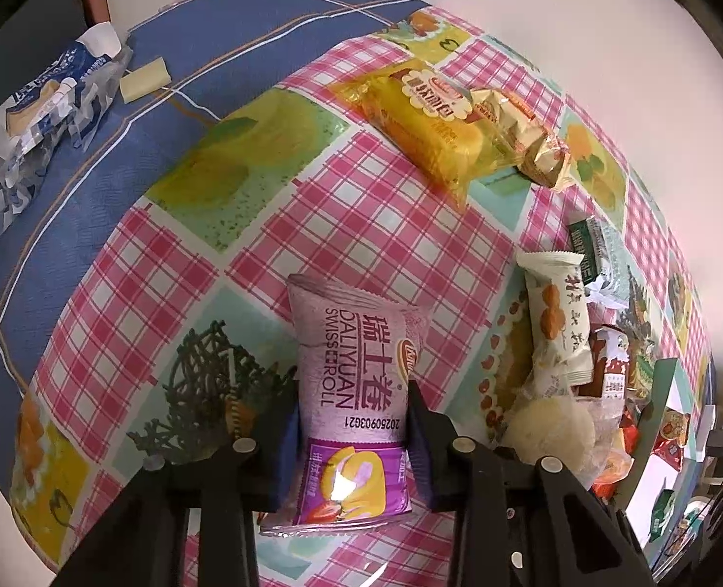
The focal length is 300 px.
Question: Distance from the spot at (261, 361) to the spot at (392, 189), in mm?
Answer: 115 millimeters.

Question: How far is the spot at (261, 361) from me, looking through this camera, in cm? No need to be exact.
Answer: 13 centimeters.

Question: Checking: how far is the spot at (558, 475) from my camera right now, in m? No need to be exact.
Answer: 0.06 meters.

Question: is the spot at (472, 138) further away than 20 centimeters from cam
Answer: No.

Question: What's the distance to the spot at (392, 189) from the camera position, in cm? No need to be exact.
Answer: 16 centimeters.

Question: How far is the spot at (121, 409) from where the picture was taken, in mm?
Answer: 102 millimeters.

